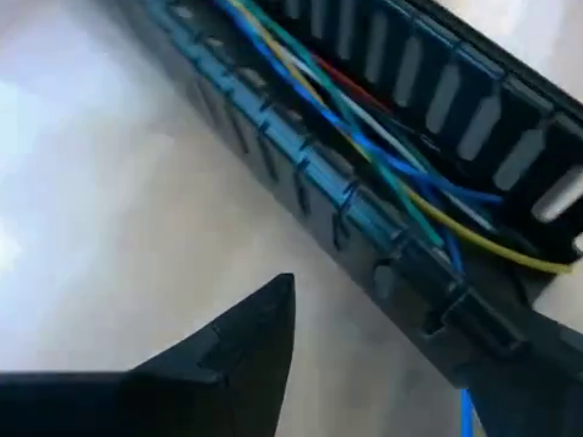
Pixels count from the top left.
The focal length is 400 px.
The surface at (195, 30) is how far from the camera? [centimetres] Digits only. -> 13.2
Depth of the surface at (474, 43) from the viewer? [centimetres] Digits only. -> 10.6
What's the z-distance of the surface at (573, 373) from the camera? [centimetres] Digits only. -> 5.3
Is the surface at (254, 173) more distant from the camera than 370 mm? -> no
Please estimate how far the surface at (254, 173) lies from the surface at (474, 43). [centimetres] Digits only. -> 8.4
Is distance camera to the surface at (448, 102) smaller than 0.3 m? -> yes
